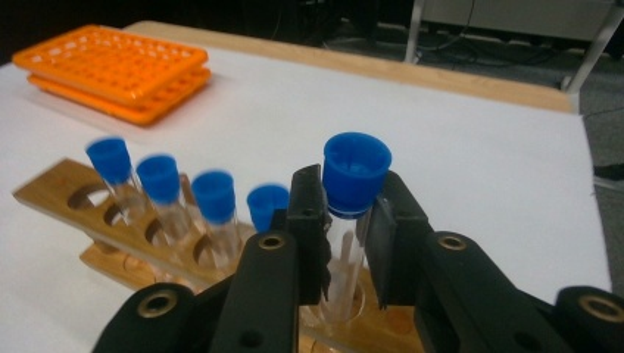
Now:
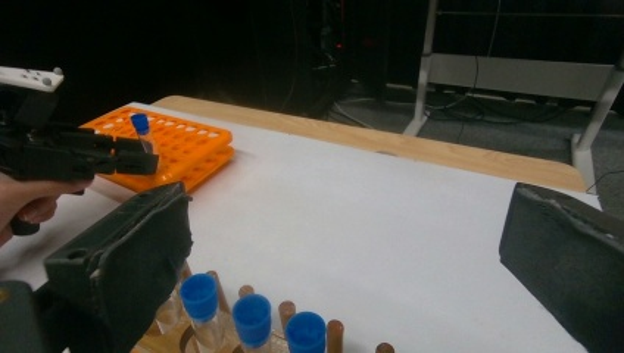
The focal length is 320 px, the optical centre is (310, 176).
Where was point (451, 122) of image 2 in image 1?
[442, 64]
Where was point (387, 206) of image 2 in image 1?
[370, 126]
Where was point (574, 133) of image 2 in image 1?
[565, 75]
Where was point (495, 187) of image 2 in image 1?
[479, 108]
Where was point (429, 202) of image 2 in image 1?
[412, 122]
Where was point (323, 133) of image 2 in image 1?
[306, 59]
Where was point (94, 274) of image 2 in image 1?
on the gripper
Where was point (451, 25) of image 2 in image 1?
out of view
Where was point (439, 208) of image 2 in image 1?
[422, 128]
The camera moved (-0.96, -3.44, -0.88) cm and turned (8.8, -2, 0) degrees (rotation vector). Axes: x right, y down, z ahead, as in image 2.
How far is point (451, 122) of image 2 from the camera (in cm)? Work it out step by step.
Match in image 1: (442, 64)
Lens distortion: small
With the camera's turn undone = (442, 64) rotated by (-8.8, 2, 0) degrees = (450, 116)
Disparity in y = 116 − 122 = -6 px, too small to triangulate
Depth by eye ≈ 176.8 cm
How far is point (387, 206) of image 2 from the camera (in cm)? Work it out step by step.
Match in image 1: (370, 126)
Lens distortion: small
With the camera's turn undone = (370, 126) rotated by (-8.8, 2, 0) degrees = (381, 175)
Disparity in y = 175 − 206 = -31 px
Pixels from centre = 175 − 176 = -1 px
Depth = (focal length × move down − pixels from centre × move ahead) ÷ disparity = (320 × (-3.44) − (-1) × (-0.88)) ÷ (-31) = (-1100.8 − 0.88) ÷ (-31) = -1101.68 ÷ (-31) = 35.5 cm
